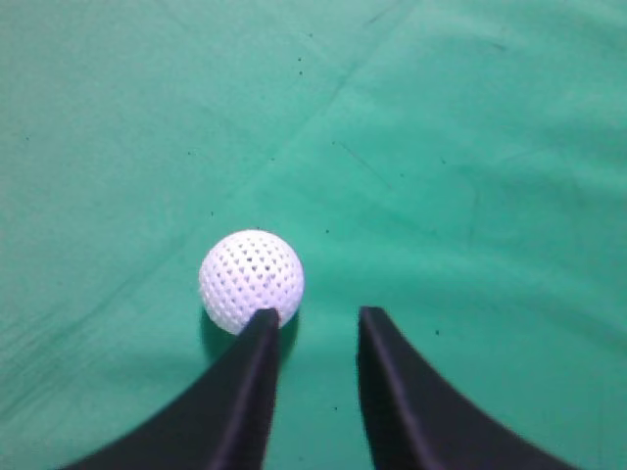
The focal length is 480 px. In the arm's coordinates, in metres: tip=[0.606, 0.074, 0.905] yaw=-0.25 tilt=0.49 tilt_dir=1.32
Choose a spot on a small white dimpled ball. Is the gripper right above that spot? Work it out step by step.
Small white dimpled ball: pixel (251, 271)
Where the gripper would land: (320, 319)
Offset right in the image ~ -0.025 m
Offset up in the image ~ 0.020 m
Image right, in the arm's axes = (cos(yaw), sin(yaw)) = (cos(-0.25), sin(-0.25)) = (0.969, -0.247)
Image up, in the arm's axes = (-sin(yaw), cos(yaw)) = (0.247, 0.969)
Move = offset right * image right + offset up * image up = -0.025 * (0.969, -0.247) + 0.020 * (0.247, 0.969) = (-0.019, 0.026) m
Target = tip + move = (0.606, 0.074) + (-0.019, 0.026) = (0.587, 0.100) m
Distance to move = sqrt((-0.019)**2 + 0.026**2) = 0.032 m
Lined up (within 0.02 m)? 0.032 >= 0.02, so no
